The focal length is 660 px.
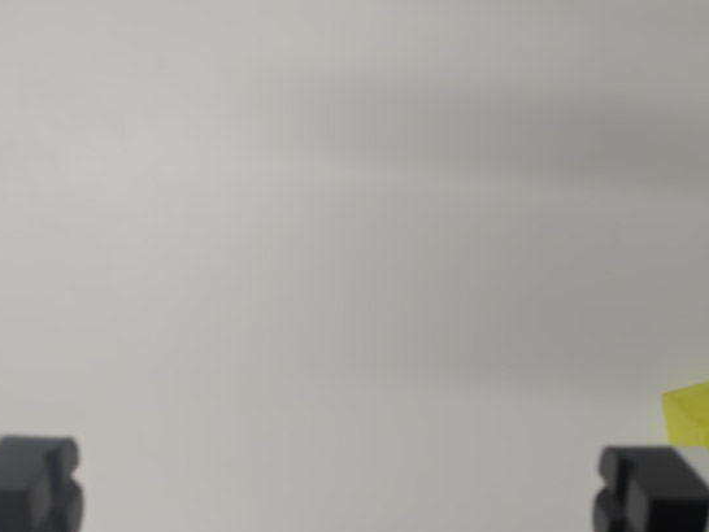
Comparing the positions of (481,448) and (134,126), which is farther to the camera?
(481,448)

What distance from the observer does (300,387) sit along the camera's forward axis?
0.456 m

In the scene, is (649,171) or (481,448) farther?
(481,448)

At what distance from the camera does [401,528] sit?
484 mm

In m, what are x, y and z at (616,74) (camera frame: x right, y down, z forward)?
(0.158, -0.116, 0.407)

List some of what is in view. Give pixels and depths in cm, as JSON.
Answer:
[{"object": "table", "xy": [309, 229], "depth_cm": 42.9}]

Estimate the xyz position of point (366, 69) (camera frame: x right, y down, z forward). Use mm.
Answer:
(7, -120, 406)

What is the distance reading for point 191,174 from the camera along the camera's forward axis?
422 millimetres

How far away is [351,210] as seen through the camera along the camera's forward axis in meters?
0.427

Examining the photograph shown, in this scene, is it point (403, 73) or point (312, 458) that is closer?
point (403, 73)

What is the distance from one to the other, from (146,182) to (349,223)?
0.134 metres

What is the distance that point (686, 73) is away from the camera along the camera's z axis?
40.7 centimetres

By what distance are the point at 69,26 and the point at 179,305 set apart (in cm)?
18.5

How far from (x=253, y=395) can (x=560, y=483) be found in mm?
229

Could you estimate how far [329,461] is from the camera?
47.0 cm

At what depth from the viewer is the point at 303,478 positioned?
0.473 metres

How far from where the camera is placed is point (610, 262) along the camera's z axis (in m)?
0.435

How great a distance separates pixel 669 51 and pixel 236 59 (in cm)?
26.1
